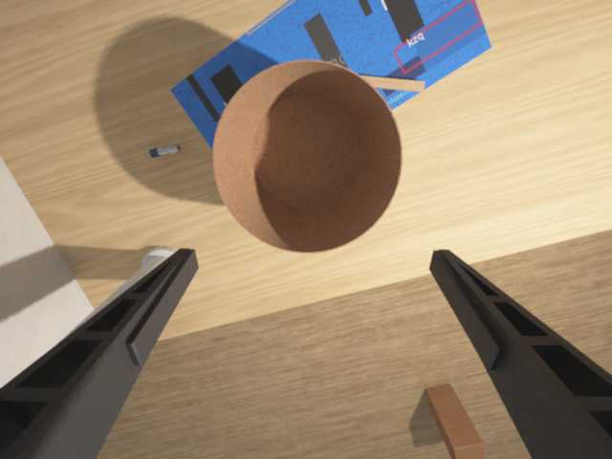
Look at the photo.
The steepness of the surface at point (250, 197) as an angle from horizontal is 83°.
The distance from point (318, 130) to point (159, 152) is 0.28 m.
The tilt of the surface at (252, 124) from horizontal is 75°.
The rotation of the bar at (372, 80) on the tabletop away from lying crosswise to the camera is 5°.
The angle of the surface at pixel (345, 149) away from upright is 90°.
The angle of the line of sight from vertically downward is 19°.
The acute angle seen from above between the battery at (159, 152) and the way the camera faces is 79°.
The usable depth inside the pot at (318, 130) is 0.16 m.
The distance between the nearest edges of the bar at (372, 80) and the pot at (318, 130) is 0.03 m.
